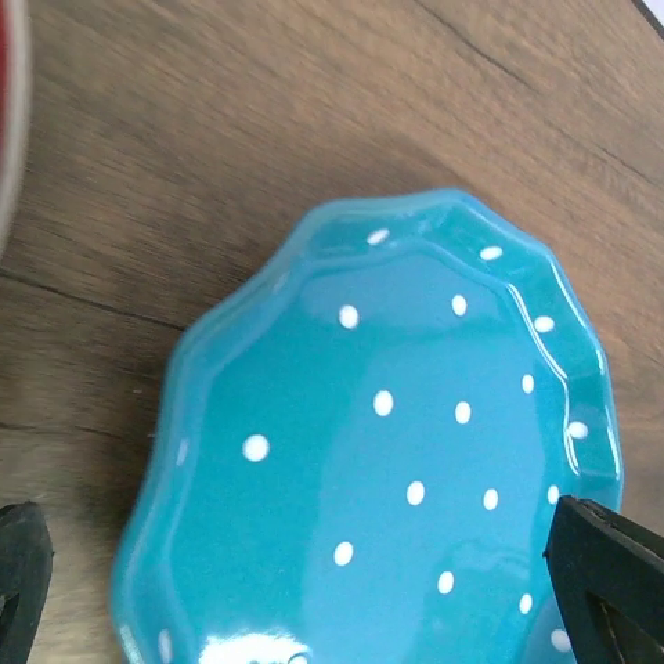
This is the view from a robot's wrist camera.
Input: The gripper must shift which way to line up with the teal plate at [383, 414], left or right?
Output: right
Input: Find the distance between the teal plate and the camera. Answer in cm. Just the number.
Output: 17.2
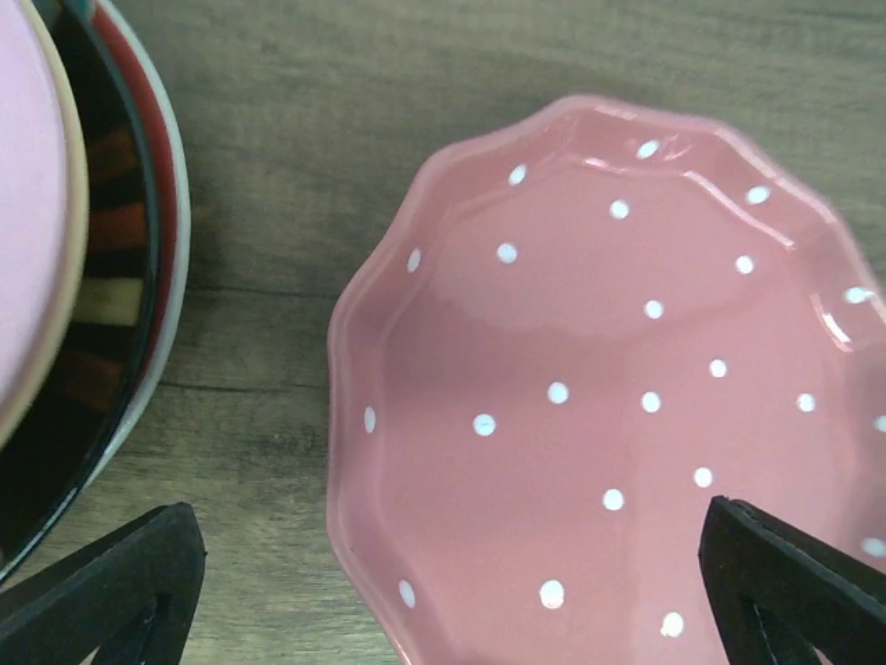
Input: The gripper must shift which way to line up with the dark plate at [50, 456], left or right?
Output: left
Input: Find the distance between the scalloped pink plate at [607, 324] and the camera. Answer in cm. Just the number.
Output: 17.7
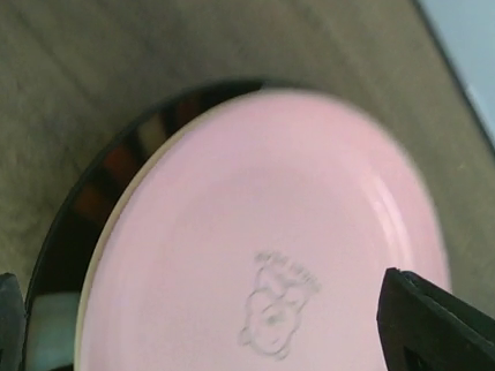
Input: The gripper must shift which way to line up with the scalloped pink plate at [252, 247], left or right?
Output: right
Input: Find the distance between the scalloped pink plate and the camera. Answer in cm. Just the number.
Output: 21.4
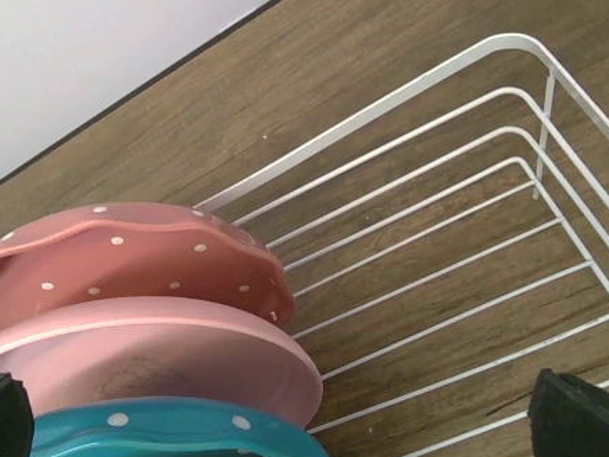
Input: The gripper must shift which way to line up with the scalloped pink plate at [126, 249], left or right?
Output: left
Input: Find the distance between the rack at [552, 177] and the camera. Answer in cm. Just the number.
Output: 34.9
